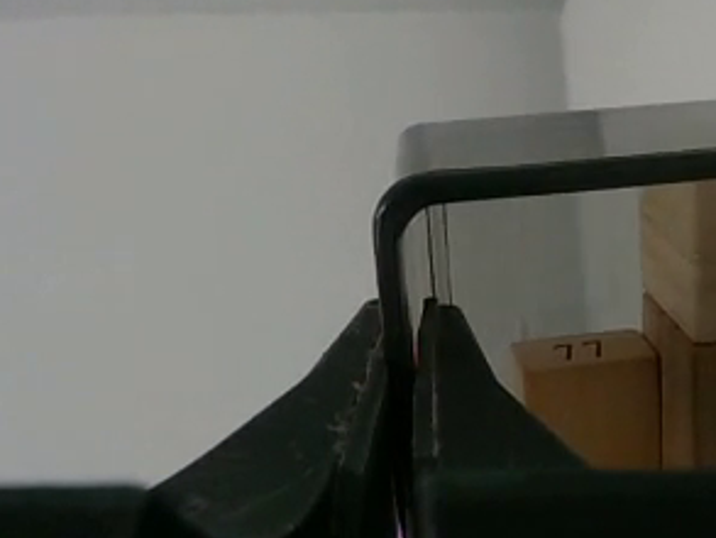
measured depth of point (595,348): 14.6 centimeters.
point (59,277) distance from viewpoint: 76.0 centimeters.
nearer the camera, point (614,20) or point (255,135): Point (614,20).
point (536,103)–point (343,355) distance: 69.1 centimeters.
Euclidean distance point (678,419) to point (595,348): 1.6 centimeters.
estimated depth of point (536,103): 77.5 centimeters.
